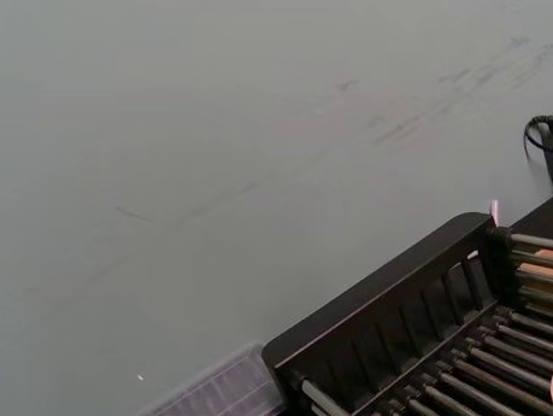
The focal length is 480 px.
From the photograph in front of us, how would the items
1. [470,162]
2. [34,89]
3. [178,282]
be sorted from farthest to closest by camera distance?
1. [470,162]
2. [178,282]
3. [34,89]

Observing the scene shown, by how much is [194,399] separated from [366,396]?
15.3cm

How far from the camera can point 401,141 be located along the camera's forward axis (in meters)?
0.480

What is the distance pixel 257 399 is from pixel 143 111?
252mm

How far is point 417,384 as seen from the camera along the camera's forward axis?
1.298ft

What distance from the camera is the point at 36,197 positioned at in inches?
14.57

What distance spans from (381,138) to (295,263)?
0.488 feet

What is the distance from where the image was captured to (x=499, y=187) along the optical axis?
546 mm

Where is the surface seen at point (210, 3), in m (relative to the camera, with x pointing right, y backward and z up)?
(-0.053, -0.377, 0.165)

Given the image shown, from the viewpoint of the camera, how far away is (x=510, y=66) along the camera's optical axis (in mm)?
517

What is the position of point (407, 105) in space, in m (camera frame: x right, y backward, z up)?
(0.131, -0.475, 0.103)

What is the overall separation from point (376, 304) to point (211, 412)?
169mm

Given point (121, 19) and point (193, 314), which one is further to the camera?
point (193, 314)

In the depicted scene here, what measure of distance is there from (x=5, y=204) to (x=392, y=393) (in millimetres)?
341

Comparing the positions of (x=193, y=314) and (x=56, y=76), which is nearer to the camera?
(x=56, y=76)

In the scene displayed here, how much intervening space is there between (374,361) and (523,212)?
29.8 centimetres

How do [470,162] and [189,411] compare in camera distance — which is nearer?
[189,411]

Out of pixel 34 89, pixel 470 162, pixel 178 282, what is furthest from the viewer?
pixel 470 162

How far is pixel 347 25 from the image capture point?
429mm

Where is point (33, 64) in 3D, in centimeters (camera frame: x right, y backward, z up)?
(-18.0, -34.7, 10.6)

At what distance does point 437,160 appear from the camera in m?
0.502

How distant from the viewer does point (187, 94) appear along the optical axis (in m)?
0.390

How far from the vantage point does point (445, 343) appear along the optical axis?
0.413 meters
